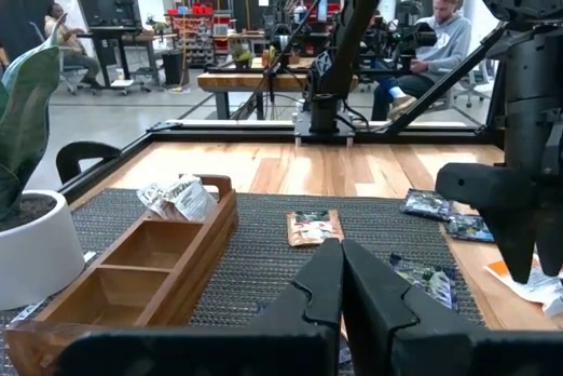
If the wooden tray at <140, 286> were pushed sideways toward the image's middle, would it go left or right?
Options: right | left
right
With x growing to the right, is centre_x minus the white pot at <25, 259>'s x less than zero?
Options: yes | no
no
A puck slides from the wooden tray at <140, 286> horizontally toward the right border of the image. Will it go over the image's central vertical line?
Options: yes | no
yes
